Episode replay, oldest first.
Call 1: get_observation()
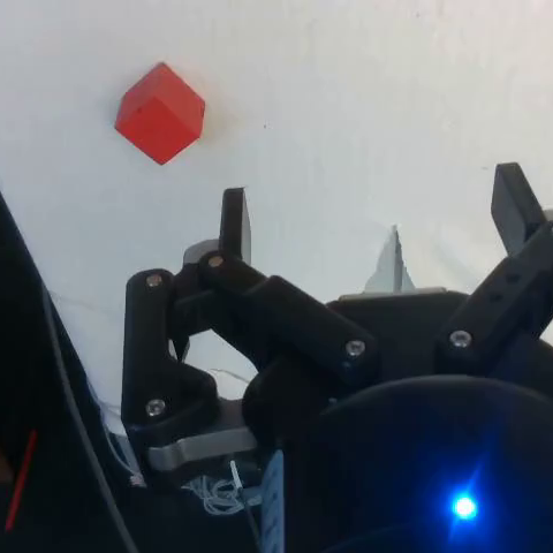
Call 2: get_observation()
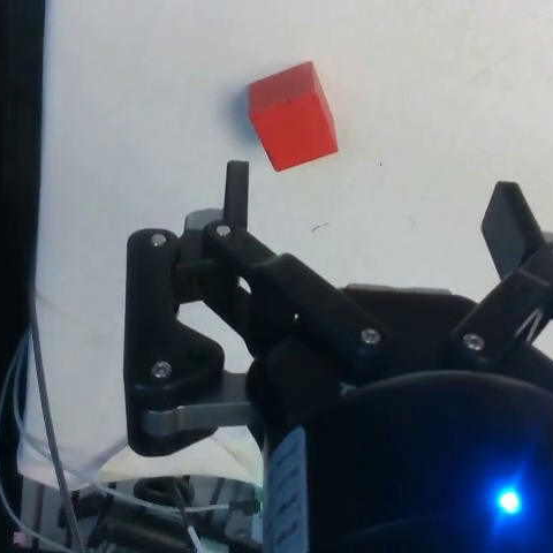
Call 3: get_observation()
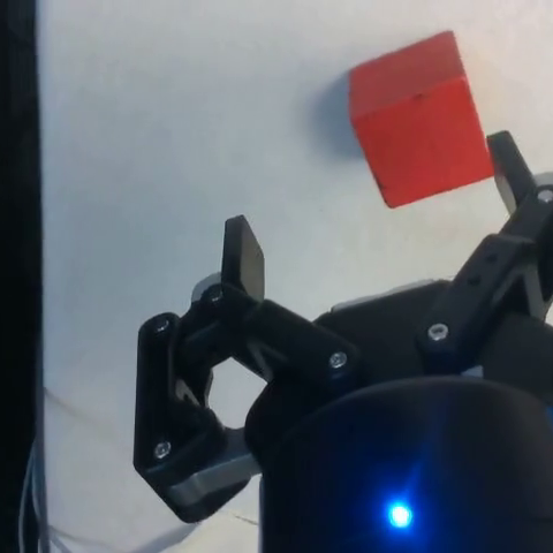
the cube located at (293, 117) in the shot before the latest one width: 2 inches
